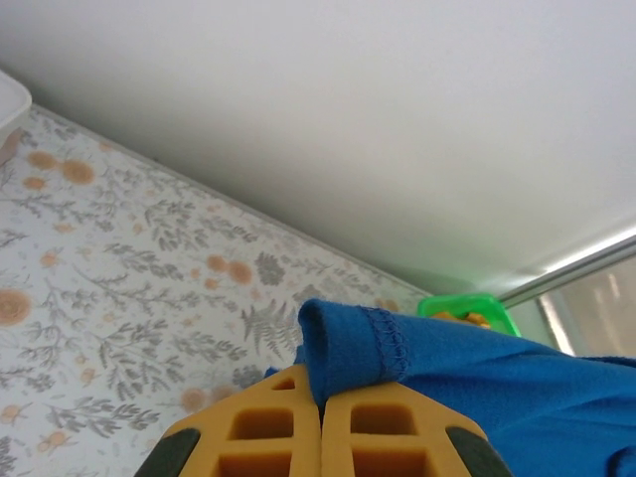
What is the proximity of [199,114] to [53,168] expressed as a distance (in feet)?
0.682

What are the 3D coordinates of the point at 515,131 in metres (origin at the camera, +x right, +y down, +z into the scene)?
(0.314, -0.167, 0.605)

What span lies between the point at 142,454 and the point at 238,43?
49.6 cm

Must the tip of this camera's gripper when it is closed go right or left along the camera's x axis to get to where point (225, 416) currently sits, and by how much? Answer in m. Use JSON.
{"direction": "left", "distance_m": 0.017}

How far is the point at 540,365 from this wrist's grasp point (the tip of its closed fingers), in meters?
0.064

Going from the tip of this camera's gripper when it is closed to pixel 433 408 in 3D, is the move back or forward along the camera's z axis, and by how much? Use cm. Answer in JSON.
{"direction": "back", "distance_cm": 2.5}

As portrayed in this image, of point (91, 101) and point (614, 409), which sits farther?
point (91, 101)

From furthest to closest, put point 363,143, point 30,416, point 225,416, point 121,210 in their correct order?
point 363,143 > point 121,210 > point 30,416 > point 225,416

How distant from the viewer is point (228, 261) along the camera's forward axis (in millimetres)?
608

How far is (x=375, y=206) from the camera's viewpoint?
73.3 cm

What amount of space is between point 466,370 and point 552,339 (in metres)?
1.001

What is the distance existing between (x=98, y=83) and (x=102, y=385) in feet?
1.326

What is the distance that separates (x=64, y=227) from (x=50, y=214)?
22mm

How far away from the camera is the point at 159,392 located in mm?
449

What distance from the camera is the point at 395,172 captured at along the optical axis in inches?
26.34

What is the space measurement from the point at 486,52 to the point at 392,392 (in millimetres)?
558

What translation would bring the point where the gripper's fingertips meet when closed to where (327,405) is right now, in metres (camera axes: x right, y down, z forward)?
(0.001, -0.005, -0.023)

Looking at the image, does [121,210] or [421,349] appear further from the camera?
[121,210]

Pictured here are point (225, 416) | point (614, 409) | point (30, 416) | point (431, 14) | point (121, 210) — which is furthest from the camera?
point (121, 210)

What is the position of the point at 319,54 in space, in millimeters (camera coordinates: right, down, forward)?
(8, -243, 512)

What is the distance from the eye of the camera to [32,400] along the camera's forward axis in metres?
0.373

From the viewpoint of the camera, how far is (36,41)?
0.504 metres

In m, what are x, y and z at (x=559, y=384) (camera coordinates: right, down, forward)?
(0.072, 0.042, 0.112)

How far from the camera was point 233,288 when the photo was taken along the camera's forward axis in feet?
1.931

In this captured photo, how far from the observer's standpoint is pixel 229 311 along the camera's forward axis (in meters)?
0.564

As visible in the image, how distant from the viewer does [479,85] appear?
546 millimetres
